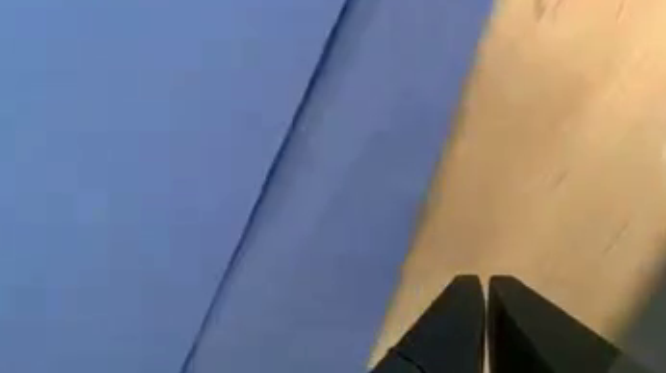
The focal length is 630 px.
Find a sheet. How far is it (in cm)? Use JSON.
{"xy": [297, 312], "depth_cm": 12.7}
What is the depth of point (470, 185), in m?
0.12
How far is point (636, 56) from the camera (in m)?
0.12
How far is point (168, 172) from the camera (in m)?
0.13
